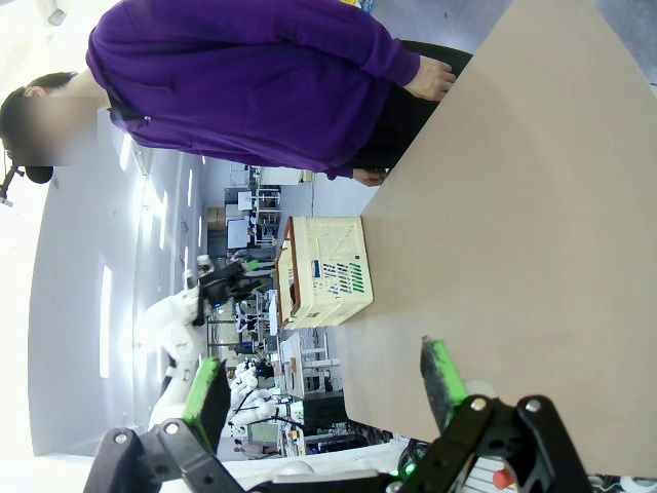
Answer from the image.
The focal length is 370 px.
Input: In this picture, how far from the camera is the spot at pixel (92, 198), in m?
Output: 2.92
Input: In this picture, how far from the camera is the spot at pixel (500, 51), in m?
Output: 0.45
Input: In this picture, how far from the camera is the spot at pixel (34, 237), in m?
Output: 2.07
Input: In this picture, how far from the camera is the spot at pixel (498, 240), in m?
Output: 0.49
